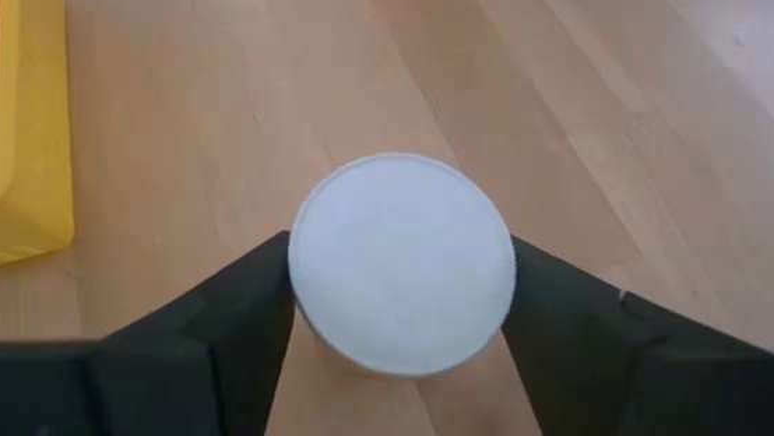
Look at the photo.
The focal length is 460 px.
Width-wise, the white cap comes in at 4.5 centimetres.
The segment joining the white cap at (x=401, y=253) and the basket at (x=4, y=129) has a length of 10.0 centimetres.
